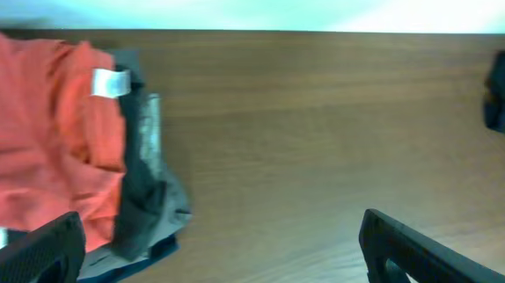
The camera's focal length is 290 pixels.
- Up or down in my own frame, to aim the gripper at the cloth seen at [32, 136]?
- Down
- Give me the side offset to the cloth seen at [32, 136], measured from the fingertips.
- Left: 189 millimetres
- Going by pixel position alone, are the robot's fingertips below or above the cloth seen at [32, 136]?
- Below
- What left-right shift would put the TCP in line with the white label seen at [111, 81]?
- Left: 121 millimetres
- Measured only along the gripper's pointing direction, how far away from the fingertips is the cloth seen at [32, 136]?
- Approx. 175 millimetres
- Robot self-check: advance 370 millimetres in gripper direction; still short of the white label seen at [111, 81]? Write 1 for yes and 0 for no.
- 0
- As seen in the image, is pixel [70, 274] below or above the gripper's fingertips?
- Below
